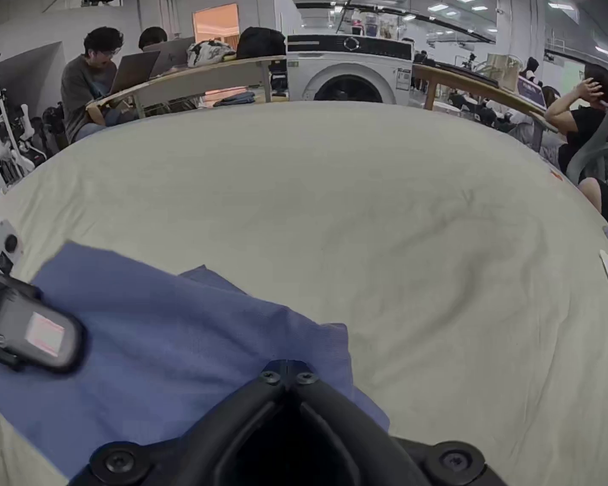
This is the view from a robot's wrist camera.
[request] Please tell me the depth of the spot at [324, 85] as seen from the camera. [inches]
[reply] 39.0
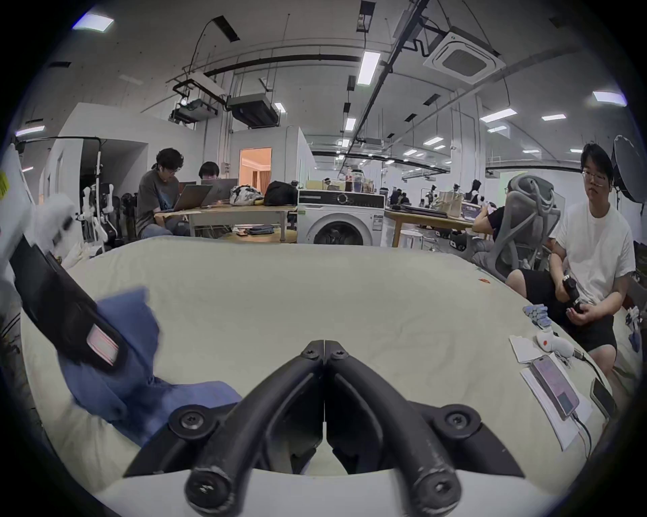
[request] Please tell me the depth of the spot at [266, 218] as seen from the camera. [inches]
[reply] 49.1
